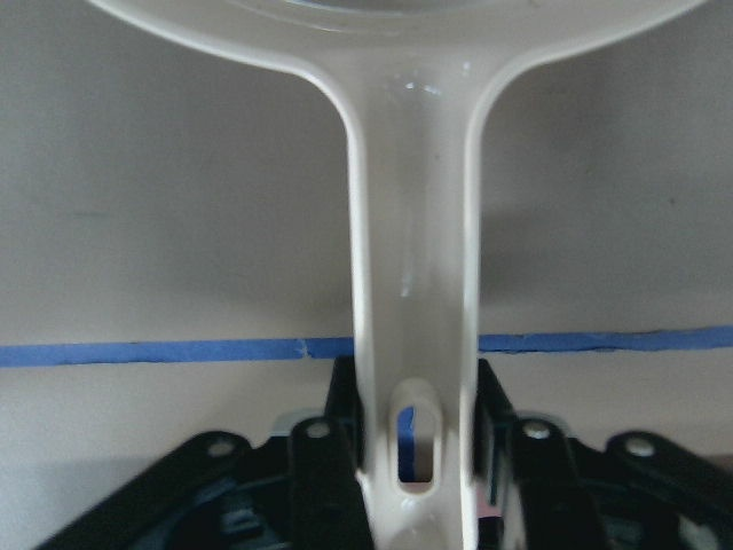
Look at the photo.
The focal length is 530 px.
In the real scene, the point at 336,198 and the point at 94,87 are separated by 9 centimetres, point to point.
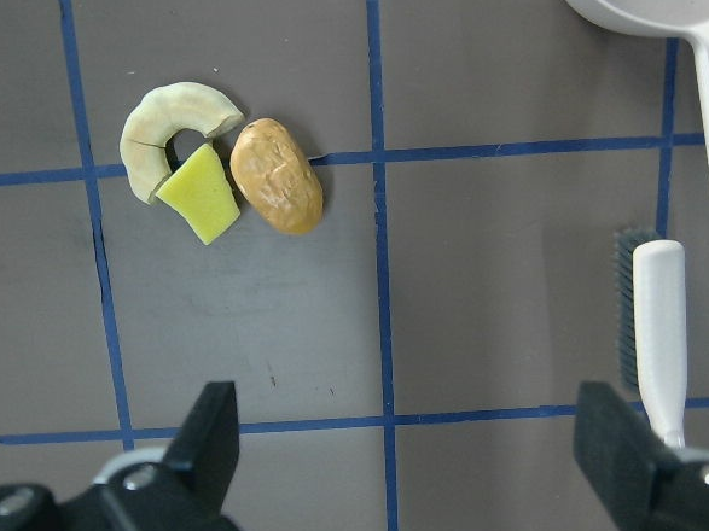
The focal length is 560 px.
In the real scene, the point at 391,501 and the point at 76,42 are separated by 47 centimetres, point to point.
